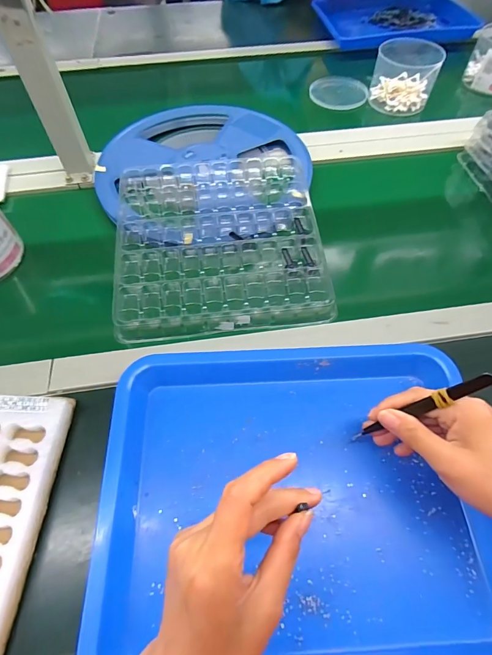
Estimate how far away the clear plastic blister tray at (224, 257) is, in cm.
47.1
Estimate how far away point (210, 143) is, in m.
0.53
